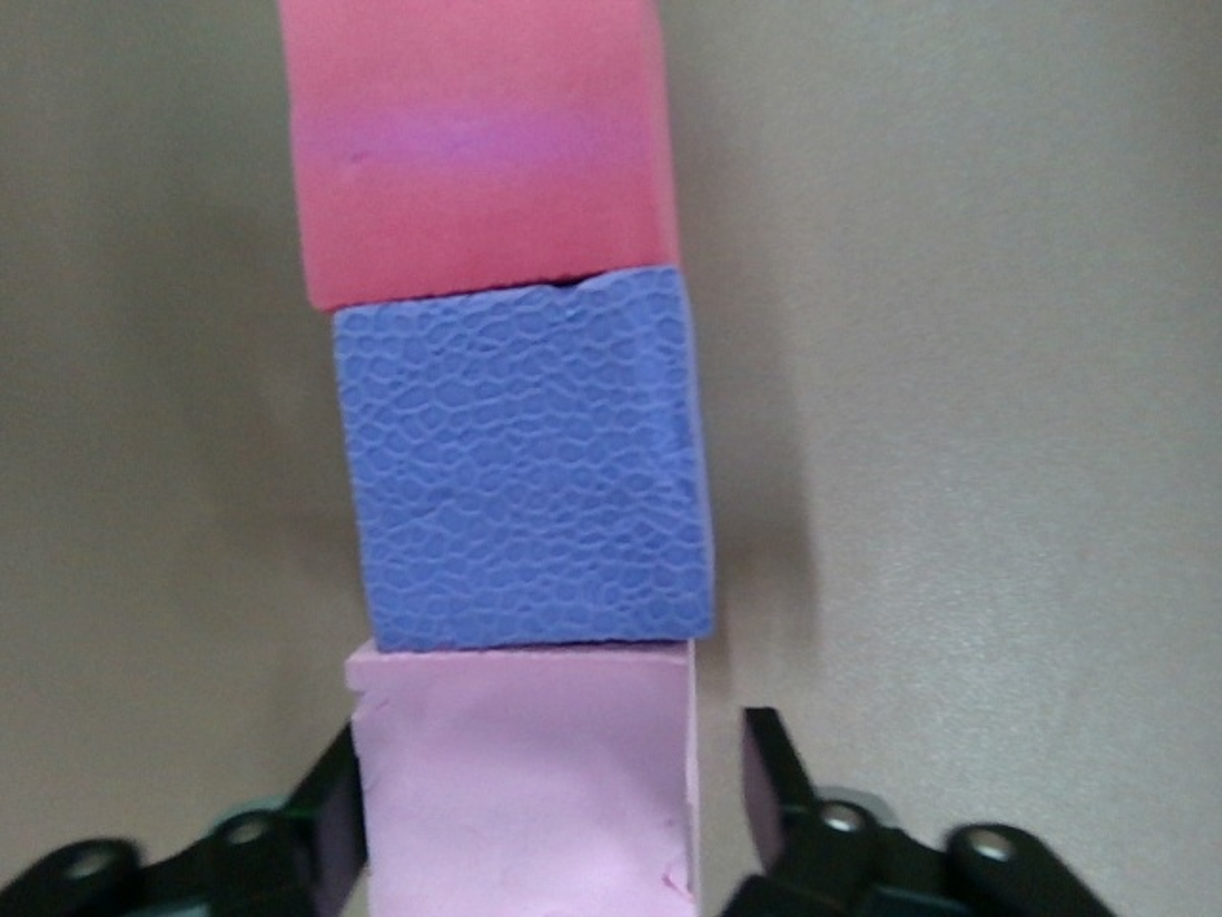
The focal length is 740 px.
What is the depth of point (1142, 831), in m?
0.17
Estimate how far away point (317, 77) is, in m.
0.12
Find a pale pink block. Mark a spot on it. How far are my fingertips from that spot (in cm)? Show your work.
Where the fingertips would meet: pixel (567, 730), depth ≈ 16.4 cm
Pale pink block: pixel (524, 772), depth ≈ 12.4 cm
Forward = object depth − fingertip depth = 12.4 − 16.4 = -4.0 cm
Right of the fingertips ≈ -0.5 cm
Down from the fingertips ≈ -0.7 cm
Straight-line distance = √(forward² + right² + down²) = √((-4.0)² + (-0.5)² + (-0.7)²) = 4.1 cm
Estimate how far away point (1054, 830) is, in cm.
17.0
